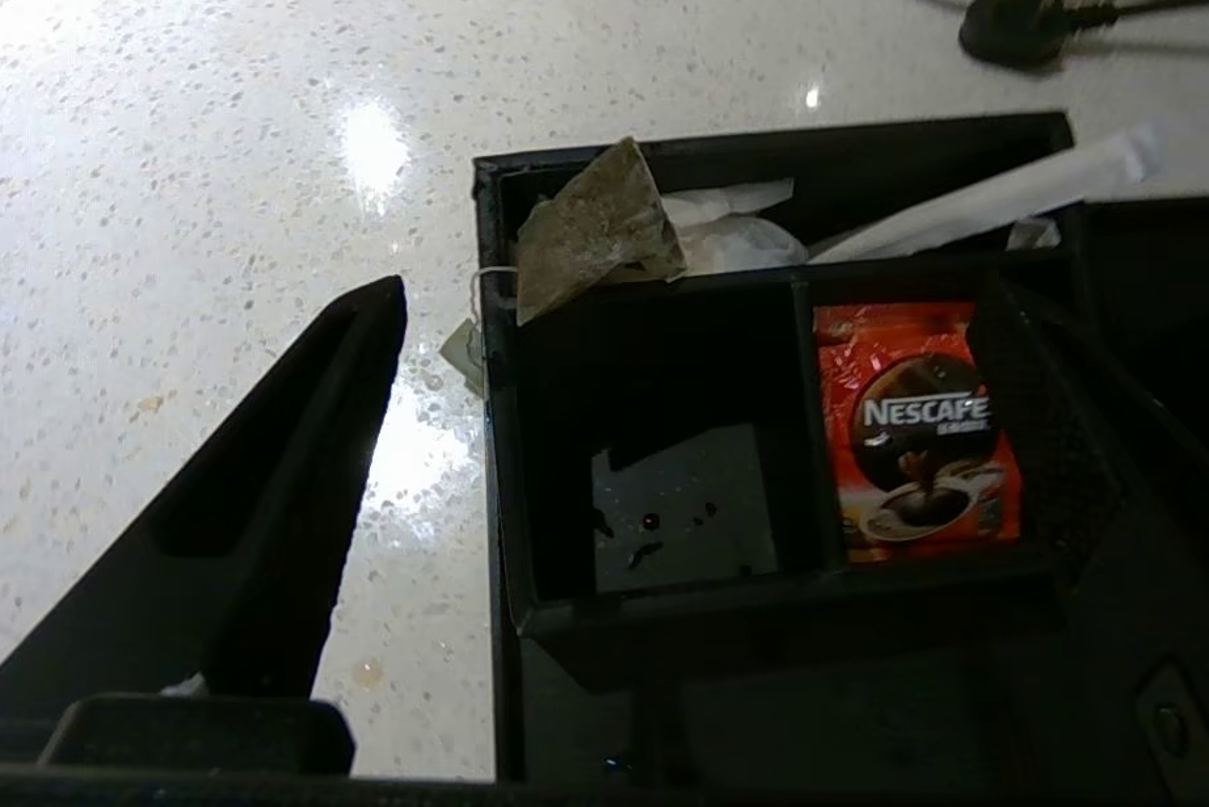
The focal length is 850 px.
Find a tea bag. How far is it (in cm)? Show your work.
Pixel: (595, 238)
Edge pixels: (516, 248), (661, 205)
Size in pixels = √((661 − 516)² + (248 − 205)²) = 151 px
Real size ≈ 3.7 cm
Depth = focal length × real size ÷ size in pixels = 850 × 3.7 ÷ 151 = 20.8 cm
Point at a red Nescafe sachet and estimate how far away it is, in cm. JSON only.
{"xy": [921, 450], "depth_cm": 24.5}
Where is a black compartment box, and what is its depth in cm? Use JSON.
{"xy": [658, 474], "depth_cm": 27.2}
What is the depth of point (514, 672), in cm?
25.5
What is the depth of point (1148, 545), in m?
0.088
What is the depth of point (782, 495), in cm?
25.5
